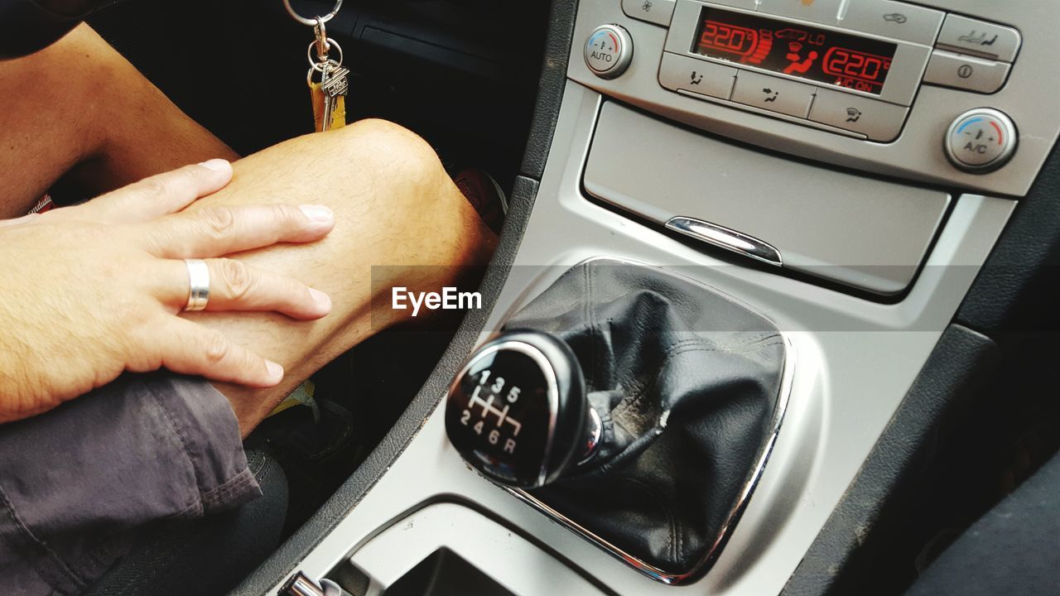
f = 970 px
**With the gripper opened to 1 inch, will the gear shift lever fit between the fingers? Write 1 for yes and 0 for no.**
0

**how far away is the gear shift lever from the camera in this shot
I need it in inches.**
13

